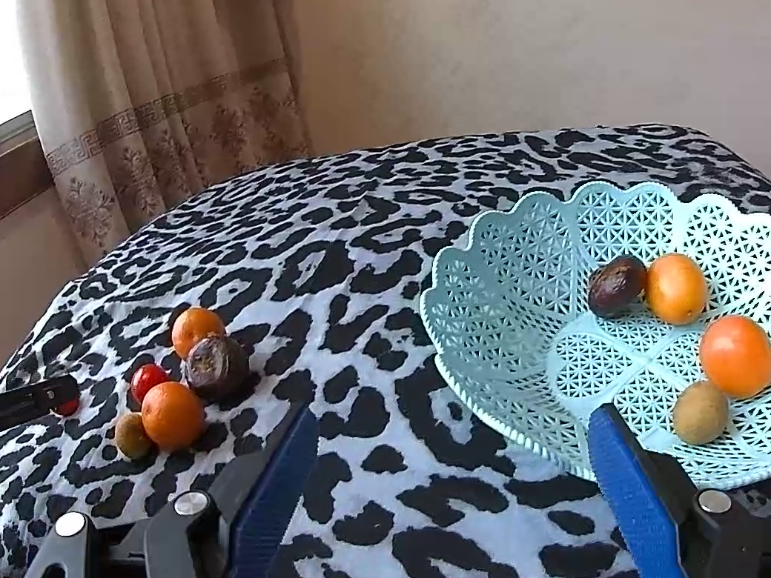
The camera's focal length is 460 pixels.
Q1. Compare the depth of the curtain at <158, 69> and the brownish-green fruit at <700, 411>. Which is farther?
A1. Looking at the curtain at <158, 69> and the brownish-green fruit at <700, 411>, the one further back is the curtain.

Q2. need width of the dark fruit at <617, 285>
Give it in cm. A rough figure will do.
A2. The true width of the dark fruit at <617, 285> is 3 cm.

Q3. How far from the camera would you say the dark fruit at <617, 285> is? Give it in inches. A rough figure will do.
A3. The camera is separated from the dark fruit at <617, 285> by 9 in.

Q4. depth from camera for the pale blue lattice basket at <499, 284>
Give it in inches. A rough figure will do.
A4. The pale blue lattice basket at <499, 284> appears at a camera distance of 10 in.

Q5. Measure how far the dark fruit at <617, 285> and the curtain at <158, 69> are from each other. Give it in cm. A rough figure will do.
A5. Taking depth into account, the dark fruit at <617, 285> and the curtain at <158, 69> are 102 cm apart.

